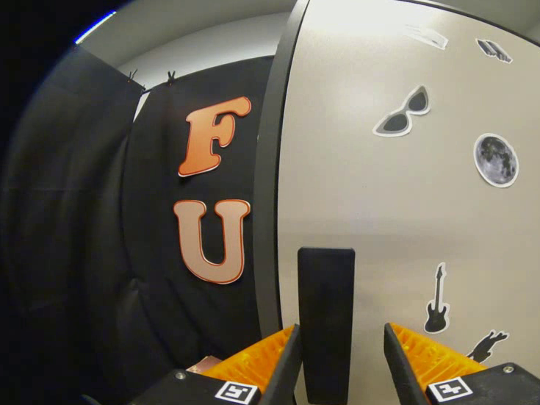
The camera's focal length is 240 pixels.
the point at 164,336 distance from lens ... 72.5 cm
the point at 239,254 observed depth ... 67.8 cm
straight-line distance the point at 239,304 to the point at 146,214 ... 49.8 cm
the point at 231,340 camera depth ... 68.0 cm
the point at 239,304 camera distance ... 67.5 cm
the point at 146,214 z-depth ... 81.9 cm
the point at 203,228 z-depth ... 73.5 cm
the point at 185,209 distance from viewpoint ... 76.8 cm
